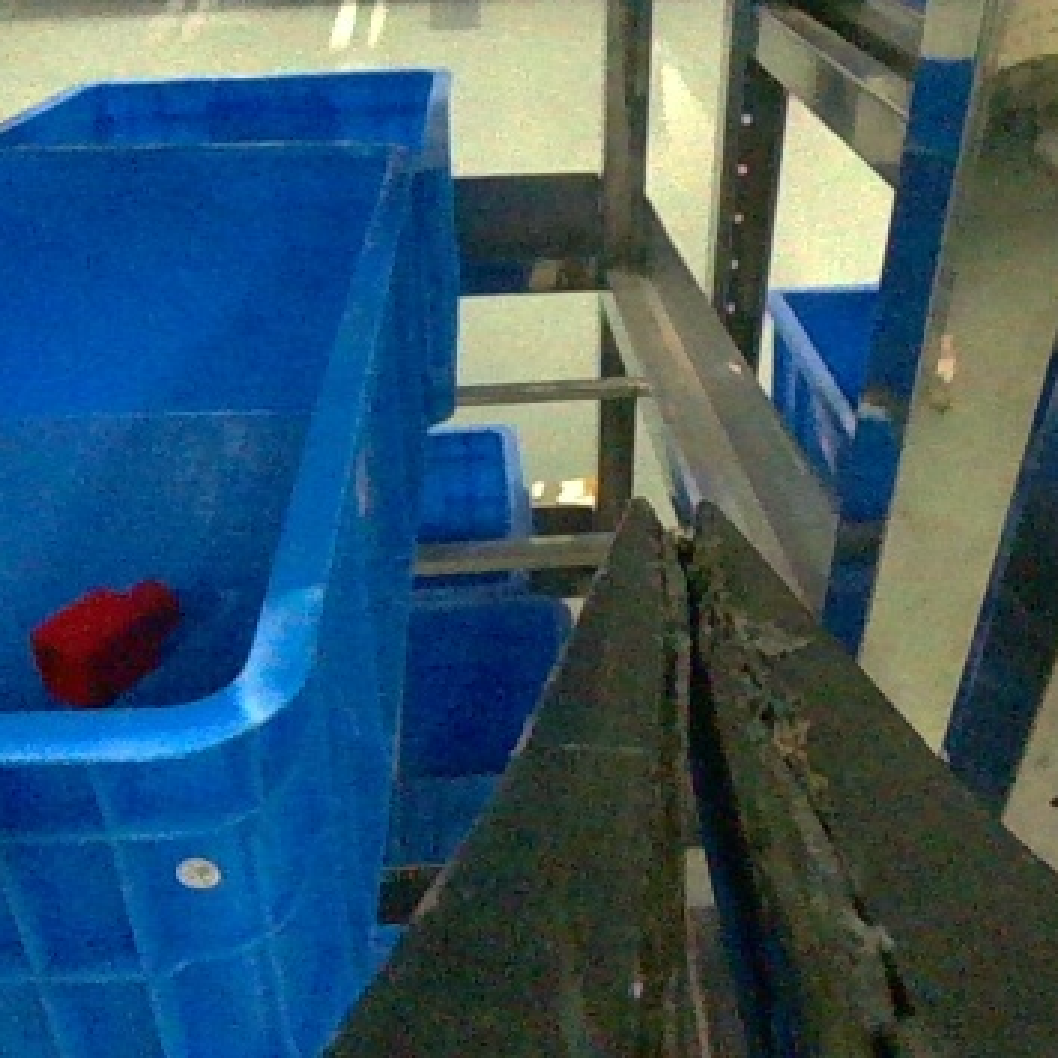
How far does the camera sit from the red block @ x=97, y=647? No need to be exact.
48 centimetres
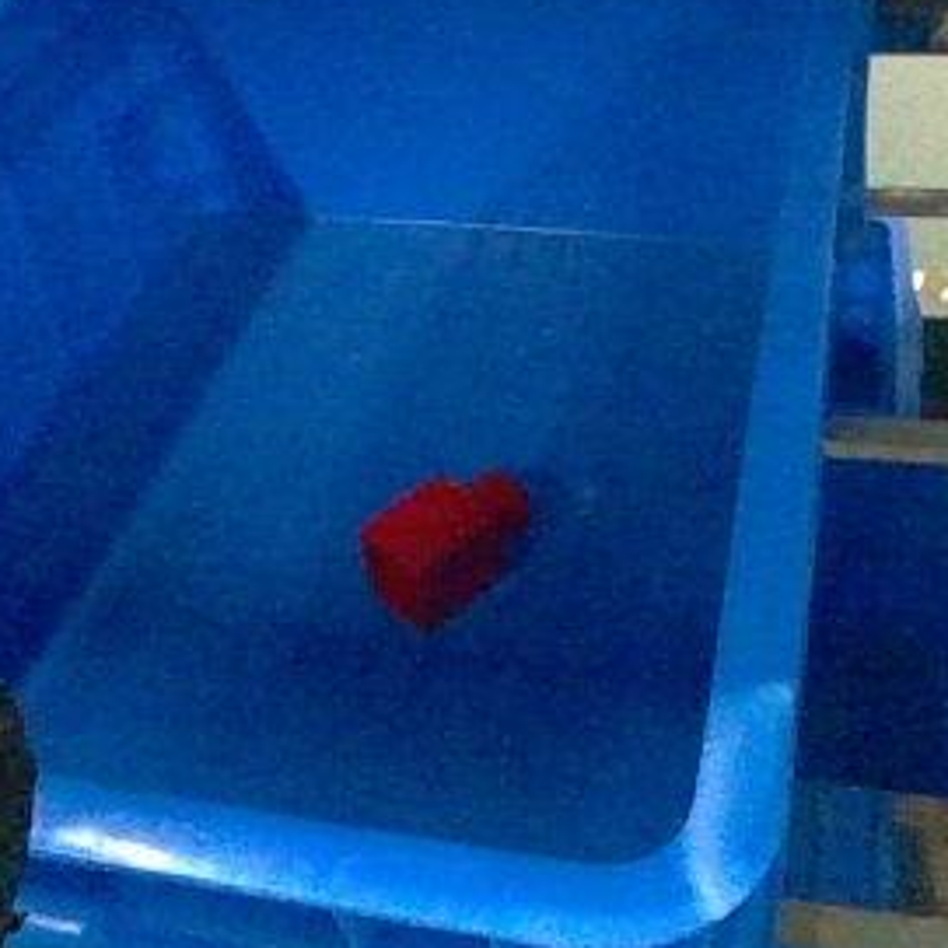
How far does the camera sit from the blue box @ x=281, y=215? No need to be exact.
69 centimetres
